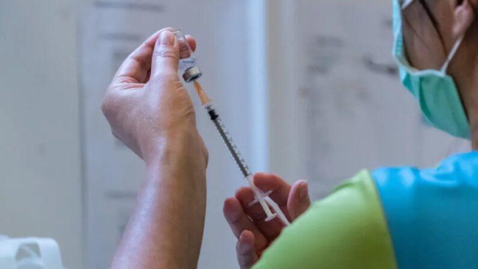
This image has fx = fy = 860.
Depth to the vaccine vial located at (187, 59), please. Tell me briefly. The vaccine vial located at (187, 59) has a depth from the camera of 24.7 in.
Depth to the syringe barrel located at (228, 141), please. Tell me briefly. The syringe barrel located at (228, 141) has a depth from the camera of 25.4 in.
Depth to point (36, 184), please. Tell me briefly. Point (36, 184) has a depth from the camera of 27.8 in.
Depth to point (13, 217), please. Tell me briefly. Point (13, 217) has a depth from the camera of 27.4 in.
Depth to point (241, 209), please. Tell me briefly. Point (241, 209) has a depth from the camera of 25.4 in.
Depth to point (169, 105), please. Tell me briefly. Point (169, 105) has a depth from the camera of 22.9 in.
